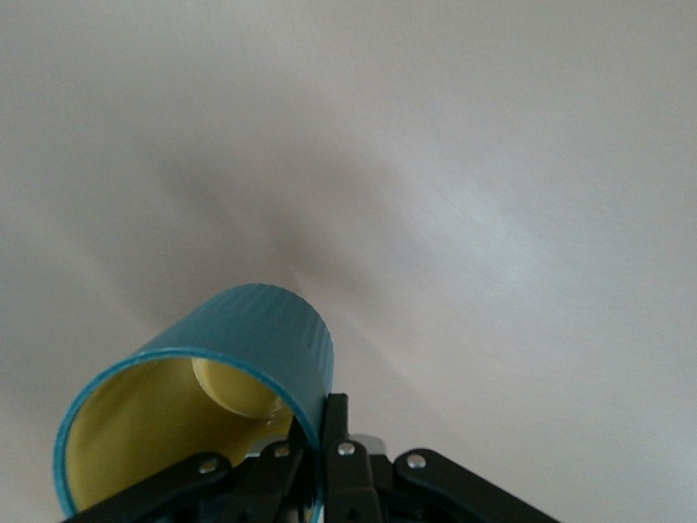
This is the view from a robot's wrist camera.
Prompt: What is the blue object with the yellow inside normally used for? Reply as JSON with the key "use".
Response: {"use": "holding drinks"}

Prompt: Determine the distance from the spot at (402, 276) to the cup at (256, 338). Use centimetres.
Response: 13.2

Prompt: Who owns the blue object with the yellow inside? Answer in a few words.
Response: Can't tell from the photo.

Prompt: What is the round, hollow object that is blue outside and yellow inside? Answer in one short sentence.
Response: It is a cup.

